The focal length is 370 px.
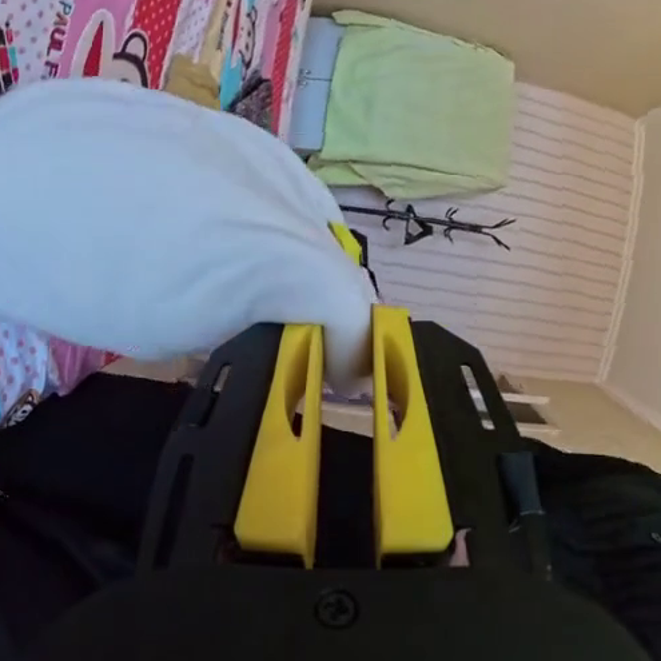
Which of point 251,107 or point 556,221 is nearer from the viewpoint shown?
point 251,107

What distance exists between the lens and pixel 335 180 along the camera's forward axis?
222.9 cm

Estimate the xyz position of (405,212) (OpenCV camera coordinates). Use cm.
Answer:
(49.2, -77.7, 237.8)

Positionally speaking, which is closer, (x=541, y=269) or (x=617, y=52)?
(x=617, y=52)

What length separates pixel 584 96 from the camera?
2.049 m

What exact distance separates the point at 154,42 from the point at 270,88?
55.2 centimetres

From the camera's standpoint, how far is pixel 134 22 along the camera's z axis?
1.278 ft

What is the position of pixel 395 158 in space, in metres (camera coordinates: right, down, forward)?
(0.380, -1.018, 2.058)

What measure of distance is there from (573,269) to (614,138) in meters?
1.115

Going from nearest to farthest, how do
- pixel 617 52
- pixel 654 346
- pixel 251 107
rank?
pixel 251 107 < pixel 617 52 < pixel 654 346

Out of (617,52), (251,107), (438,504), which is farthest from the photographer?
(617,52)

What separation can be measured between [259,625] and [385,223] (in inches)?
100.59

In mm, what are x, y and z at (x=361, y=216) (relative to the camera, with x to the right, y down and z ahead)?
(204, -765, 2458)

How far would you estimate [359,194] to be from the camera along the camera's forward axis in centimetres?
240.4

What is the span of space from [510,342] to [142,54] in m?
2.816

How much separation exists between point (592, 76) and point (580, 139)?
49.7cm

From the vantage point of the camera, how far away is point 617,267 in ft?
7.924

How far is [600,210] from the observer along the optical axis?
2292 mm

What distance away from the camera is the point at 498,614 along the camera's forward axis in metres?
0.044

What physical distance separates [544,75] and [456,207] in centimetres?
119.2

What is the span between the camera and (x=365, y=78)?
1.890 meters

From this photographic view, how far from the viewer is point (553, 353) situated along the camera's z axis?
8.717ft

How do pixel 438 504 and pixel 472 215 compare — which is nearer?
pixel 438 504
